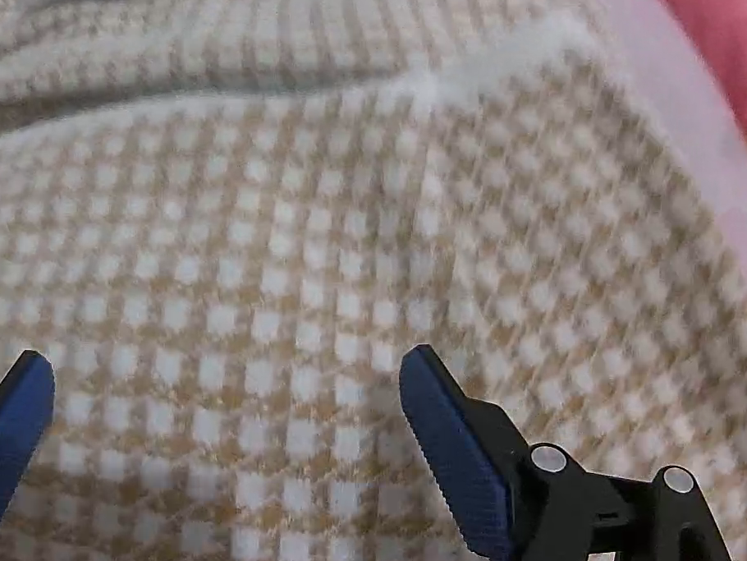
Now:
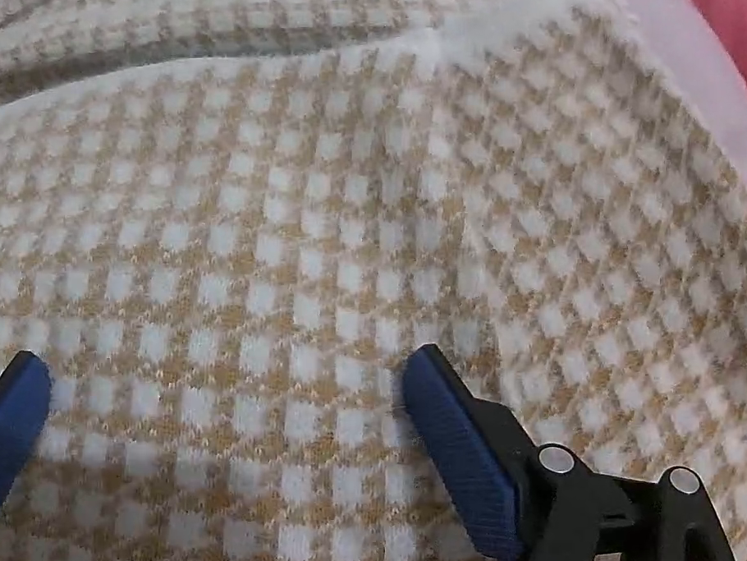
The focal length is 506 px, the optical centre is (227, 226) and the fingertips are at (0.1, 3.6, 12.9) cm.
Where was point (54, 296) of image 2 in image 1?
[73, 321]
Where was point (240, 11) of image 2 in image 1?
[247, 49]
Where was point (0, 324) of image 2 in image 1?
[19, 346]
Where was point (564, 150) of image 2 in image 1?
[550, 191]
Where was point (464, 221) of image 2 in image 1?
[454, 256]
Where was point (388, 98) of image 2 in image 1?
[387, 138]
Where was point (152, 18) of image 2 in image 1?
[163, 54]
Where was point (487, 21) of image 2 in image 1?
[482, 64]
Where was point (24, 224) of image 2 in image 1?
[43, 252]
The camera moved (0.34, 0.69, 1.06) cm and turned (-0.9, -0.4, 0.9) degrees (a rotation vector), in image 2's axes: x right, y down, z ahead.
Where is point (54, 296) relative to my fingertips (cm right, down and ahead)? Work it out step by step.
In image 1: (73, 321)
Lens distortion: small
Without the rotation = (73, 321) rotated by (0.9, 0.4, -0.9) degrees = (79, 315)
Shift in x = 79 − 54 = 25 px
Pixels from centre = 79 − 227 = -148 px
Depth = (focal length × move right − pixels from centre × move ahead) / shift = (506 × 0.34 − (-148) × 1.06) / 25 = (172.04 − (-156.88)) / 25 = 328.92 / 25 = 13.2 cm
Right of the camera ≈ -4.7 cm
Down from the camera ≈ 1.9 cm
From the fingertips = (right, down, depth) − fingertips = (-4.7, 1.9, 13.2) − (0.1, 3.6, 12.9) = (-4.8, -1.7, 0.3) cm
Would the fingertips close on that exact spot? maybe
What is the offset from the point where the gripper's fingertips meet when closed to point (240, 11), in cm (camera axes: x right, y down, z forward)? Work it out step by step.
In image 1: (247, 49)
Lens distortion: too large to triangulate
Estimated depth ≈ 16.0 cm
Right of the camera ≈ 0.4 cm
Down from the camera ≈ -7.3 cm
From the fingertips = (right, down, depth) − fingertips = (0.4, -7.3, 16.0) − (0.1, 3.6, 12.9) = (0.3, -10.9, 3.1) cm
Would the fingertips close on that exact spot? no
